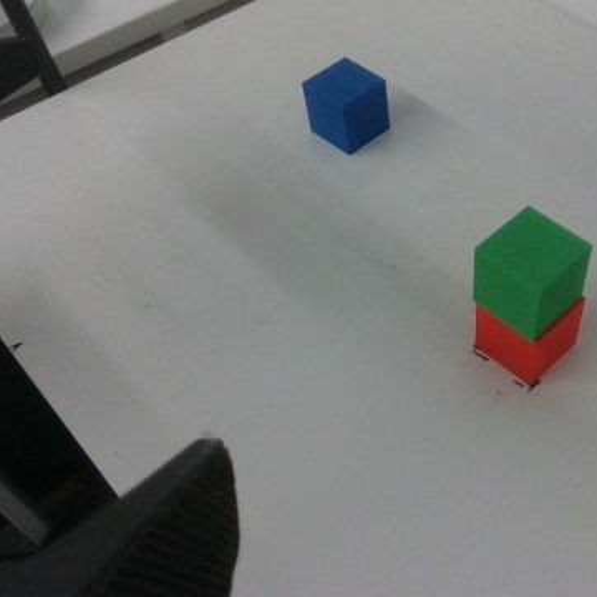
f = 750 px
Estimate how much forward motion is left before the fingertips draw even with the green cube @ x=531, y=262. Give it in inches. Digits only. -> 12.3
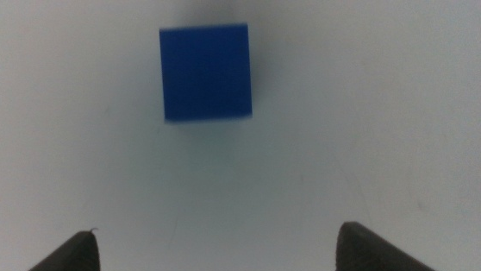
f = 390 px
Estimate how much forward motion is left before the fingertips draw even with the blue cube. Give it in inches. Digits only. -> 4.7
